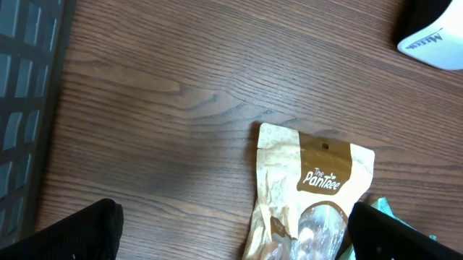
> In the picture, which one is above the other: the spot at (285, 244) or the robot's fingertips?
the robot's fingertips
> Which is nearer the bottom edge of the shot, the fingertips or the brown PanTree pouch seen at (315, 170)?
the fingertips
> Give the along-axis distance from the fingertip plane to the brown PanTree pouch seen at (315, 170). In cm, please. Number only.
12.4
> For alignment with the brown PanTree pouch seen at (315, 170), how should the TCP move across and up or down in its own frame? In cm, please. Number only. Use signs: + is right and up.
[+8.4, -6.7]
